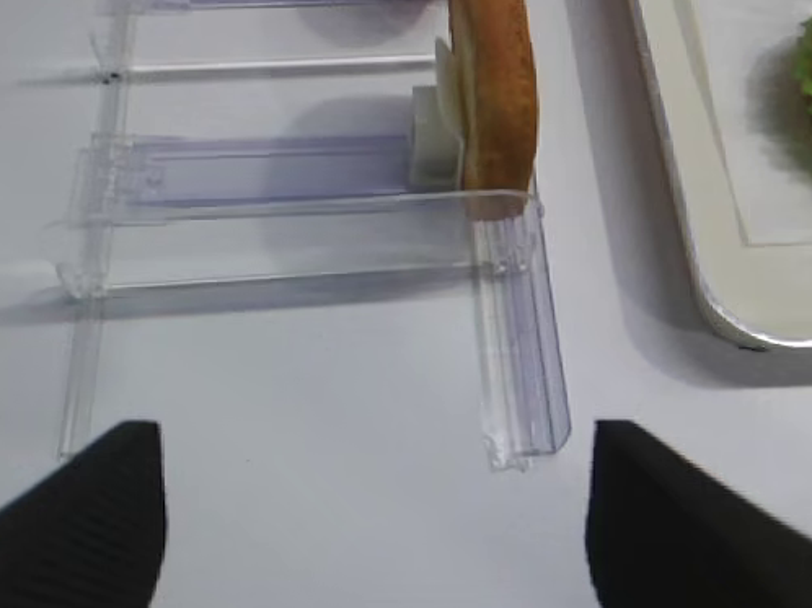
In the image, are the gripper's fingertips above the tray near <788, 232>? No.
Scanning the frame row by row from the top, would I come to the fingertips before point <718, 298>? No.
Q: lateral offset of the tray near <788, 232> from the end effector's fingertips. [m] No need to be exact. Roughly 0.17 m right.
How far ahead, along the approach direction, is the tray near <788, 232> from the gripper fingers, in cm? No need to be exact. About 20 cm along the axis.
